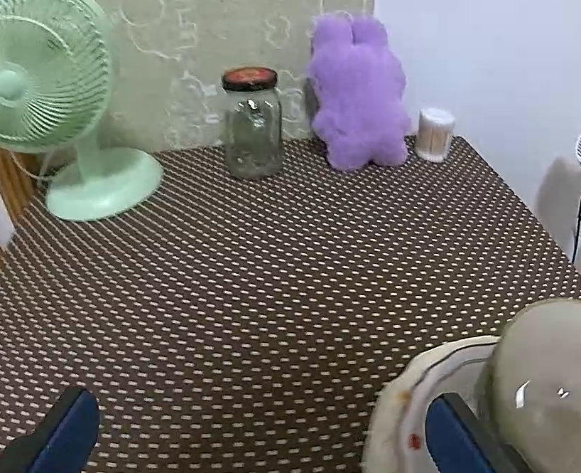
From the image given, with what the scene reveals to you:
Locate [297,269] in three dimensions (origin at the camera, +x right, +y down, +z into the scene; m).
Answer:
(0.008, 0.034, 0.448)

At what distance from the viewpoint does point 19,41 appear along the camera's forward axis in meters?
0.333

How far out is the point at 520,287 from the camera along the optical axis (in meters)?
0.428

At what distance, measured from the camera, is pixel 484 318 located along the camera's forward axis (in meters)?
0.394

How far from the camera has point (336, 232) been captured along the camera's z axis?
19.59 inches

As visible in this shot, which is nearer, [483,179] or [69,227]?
[69,227]

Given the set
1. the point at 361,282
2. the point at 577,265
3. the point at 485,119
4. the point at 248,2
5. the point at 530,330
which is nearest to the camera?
the point at 530,330

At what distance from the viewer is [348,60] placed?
0.558 meters

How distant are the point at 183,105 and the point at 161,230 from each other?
9.16 inches

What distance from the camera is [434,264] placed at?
1.494ft

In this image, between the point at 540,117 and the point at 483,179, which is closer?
the point at 483,179

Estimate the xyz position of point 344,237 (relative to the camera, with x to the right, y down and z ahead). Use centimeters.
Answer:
(6.2, 0.1, 49.2)

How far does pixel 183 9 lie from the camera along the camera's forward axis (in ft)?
1.781

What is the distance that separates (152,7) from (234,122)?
0.217 m

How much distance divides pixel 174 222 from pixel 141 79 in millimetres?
245

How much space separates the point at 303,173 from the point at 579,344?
44.5 cm

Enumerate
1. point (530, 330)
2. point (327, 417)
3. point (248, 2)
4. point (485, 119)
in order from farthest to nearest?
1. point (485, 119)
2. point (248, 2)
3. point (327, 417)
4. point (530, 330)

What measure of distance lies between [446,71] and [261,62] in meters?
0.306

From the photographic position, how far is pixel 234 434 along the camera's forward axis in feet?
0.989

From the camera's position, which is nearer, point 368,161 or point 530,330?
point 530,330

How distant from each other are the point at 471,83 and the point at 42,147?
665 mm

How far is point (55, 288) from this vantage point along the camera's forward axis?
1.378ft

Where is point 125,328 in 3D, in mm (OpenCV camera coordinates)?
(-154, 85, 381)
